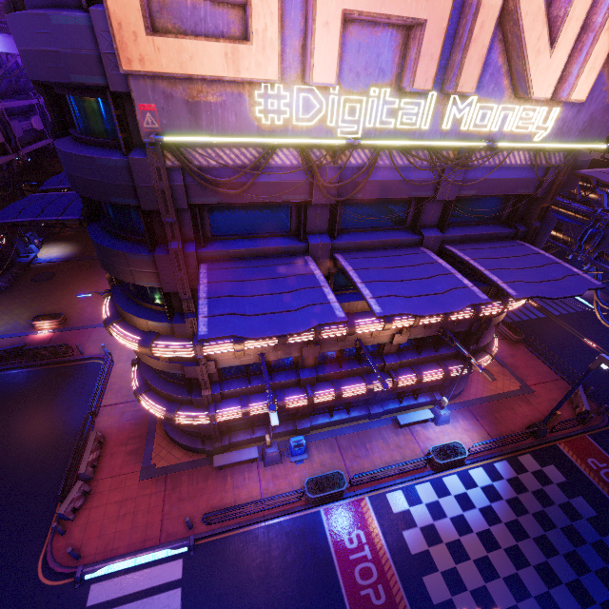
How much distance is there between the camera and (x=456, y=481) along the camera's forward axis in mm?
17703

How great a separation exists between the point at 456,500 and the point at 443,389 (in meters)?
6.60

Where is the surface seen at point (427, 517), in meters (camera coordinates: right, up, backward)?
(6.54, -11.28, -16.16)

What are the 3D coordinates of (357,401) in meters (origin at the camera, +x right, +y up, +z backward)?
(3.51, -6.42, -20.23)

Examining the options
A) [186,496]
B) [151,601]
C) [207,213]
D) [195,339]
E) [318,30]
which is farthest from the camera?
[186,496]

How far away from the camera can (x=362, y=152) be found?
32.6ft

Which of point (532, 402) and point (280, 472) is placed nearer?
point (280, 472)

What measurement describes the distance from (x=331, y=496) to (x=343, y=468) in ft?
6.19

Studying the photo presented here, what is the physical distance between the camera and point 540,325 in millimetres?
30219

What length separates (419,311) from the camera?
9.16 meters

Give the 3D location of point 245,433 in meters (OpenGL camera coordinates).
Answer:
(-3.60, -7.81, -18.44)

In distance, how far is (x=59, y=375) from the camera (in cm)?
2234

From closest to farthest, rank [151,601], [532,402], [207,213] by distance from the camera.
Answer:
[207,213]
[151,601]
[532,402]

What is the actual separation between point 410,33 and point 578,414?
2606 cm

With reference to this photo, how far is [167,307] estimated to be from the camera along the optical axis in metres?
12.0

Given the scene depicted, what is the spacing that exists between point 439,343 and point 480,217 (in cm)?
790

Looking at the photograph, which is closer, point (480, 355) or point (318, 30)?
point (318, 30)

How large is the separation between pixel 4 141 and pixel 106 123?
12.3 m

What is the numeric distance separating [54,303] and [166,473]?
22027 millimetres

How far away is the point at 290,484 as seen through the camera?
55.5 ft

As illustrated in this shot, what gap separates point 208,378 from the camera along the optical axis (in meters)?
14.5

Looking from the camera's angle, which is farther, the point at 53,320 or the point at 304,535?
the point at 53,320

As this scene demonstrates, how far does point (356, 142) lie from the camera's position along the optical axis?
8227 millimetres
